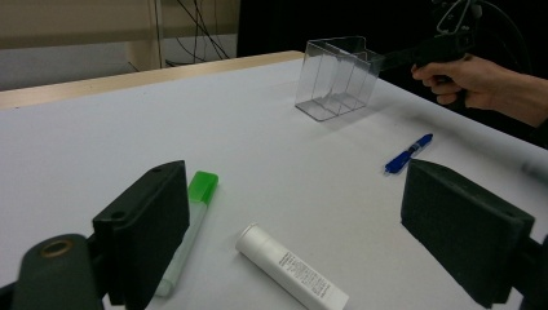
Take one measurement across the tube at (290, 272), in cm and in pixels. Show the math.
Physical size: about 2.4 cm
Endpoints: (280, 286), (301, 259)
Apparent size = sqrt((301 - 280)^2 + (286 - 259)^2) = 34 px
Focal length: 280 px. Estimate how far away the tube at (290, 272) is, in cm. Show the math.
Distance = focal length * physical size / apparent size = 280 * 2.4 / 34 = 19.8 cm
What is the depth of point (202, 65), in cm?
57.8
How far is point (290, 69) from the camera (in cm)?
57.8
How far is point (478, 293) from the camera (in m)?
0.07
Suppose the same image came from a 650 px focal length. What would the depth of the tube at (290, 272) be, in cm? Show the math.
Distance = focal length * physical size / apparent size = 650 * 2.4 / 34 = 45.9 cm
